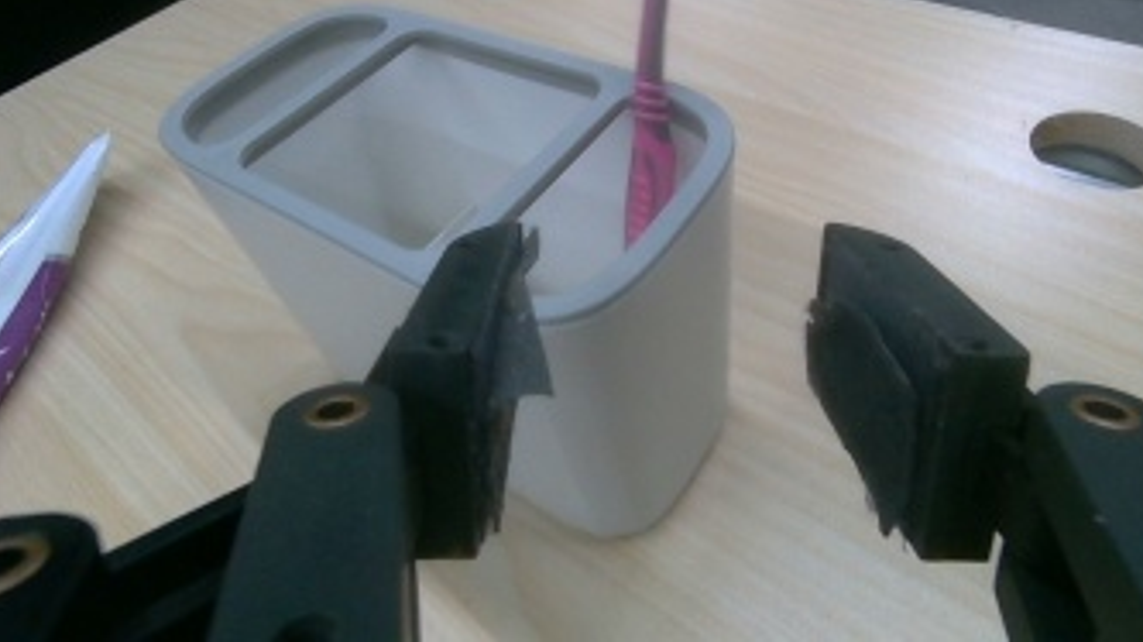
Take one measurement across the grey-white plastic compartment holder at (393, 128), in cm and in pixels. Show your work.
Real span ≈ 16.7 cm
Edge pixels: (249, 52), (725, 372)
Apparent span = sqrt((725 - 249)^2 + (372 - 52)^2) = 574 px
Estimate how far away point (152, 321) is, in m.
0.307
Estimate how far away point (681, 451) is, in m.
0.205
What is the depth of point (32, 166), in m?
0.396
